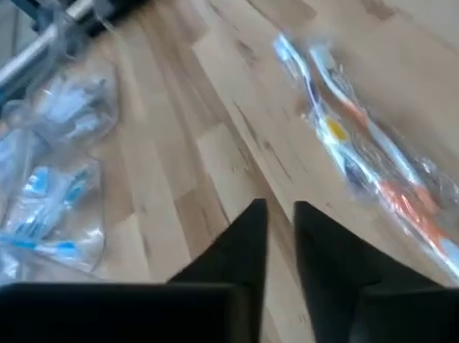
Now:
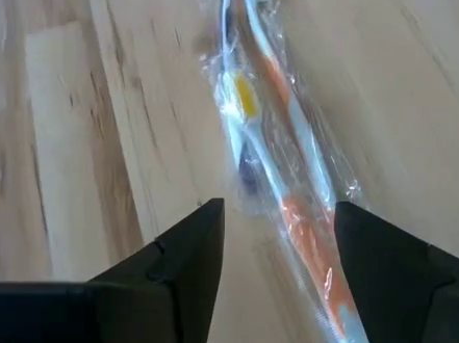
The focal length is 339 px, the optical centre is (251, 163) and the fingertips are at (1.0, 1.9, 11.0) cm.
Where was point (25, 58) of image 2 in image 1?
[199, 152]
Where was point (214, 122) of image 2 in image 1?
[322, 151]
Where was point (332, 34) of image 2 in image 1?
[385, 73]
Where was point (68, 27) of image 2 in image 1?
[218, 126]
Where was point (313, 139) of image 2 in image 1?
[390, 142]
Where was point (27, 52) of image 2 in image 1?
[199, 149]
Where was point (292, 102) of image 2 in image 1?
[369, 123]
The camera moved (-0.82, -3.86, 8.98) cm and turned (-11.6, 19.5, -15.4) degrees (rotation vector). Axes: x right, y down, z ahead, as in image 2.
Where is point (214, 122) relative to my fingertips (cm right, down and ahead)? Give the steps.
In image 1: (322, 151)
Lens distortion: small
Corrected for the turn = (322, 151) rotated by (11.6, -19.5, 15.4) degrees = (217, 86)
Shift in y = 86 - 122 = -36 px
Pixels from centre = 86 - 163 = -77 px
Depth = (focal length * move down - pixels from centre * move ahead) / shift = (339 * (-3.86) - (-77) * 8.98) / (-36) = (-1308.54 - (-691.46)) / (-36) = -617.08 / (-36) = 17.1 cm
Right of the camera = (x - centre x) * depth / focal length = (214 - 251) * 17.1 / 339 = -1.9 cm
Down from the camera = (y - centre y) * depth / focal length = (122 - 163) * 17.1 / 339 = -2.1 cm
From the fingertips = (right, down, depth) - fingertips = (-1.9, -2.1, 17.1) - (1.0, 1.9, 11.0) = (-2.9, -4.0, 6.1) cm
Between the fingers? no
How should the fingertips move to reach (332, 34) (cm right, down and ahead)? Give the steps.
In image 1: (385, 73)
Lens distortion: small
Corrected for the turn = (385, 73) rotated by (11.6, -19.5, 15.4) degrees = (296, 30)
Shift in x = 296 - 332 = -36 px
Pixels from centre = 296 - 251 = 45 px
Depth = (focal length * move right - pixels from centre * move ahead) / shift = (339 * (-0.82) - 45 * 8.98) / (-36) = (-277.98 - 404.1) / (-36) = -682.08 / (-36) = 18.9 cm
Right of the camera = (x - centre x) * depth / focal length = (332 - 251) * 18.9 / 339 = 4.5 cm
Down from the camera = (y - centre y) * depth / focal length = (34 - 163) * 18.9 / 339 = -7.2 cm
From the fingertips = (right, down, depth) - fingertips = (4.5, -7.2, 18.9) - (1.0, 1.9, 11.0) = (3.5, -9.1, 7.9) cm
Between the fingers? no
